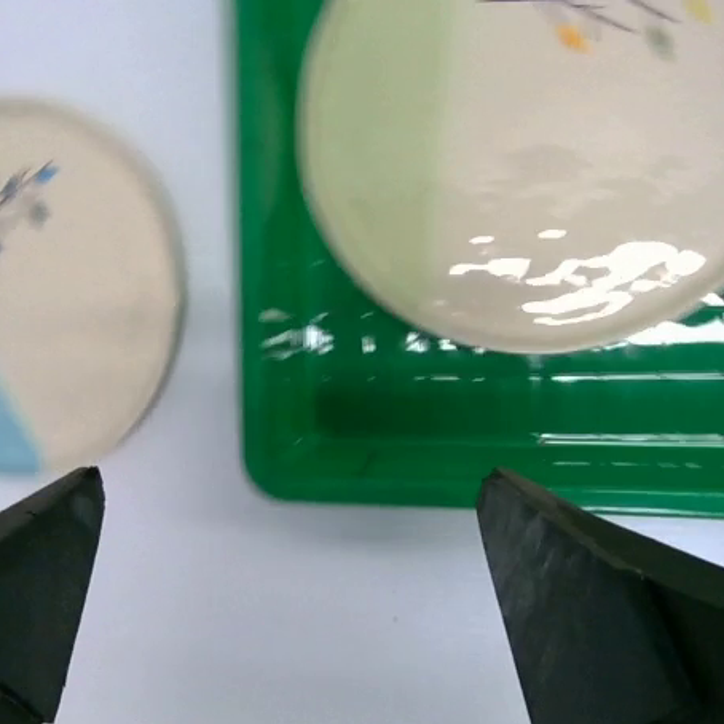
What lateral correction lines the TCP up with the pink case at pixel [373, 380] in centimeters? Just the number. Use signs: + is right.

not in frame

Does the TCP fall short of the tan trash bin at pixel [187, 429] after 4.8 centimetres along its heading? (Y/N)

not in view

How far forward is the plastic bin at pixel [418, 431], measured from the fingertips along where the gripper points in centimeters? Just the number.

9.9

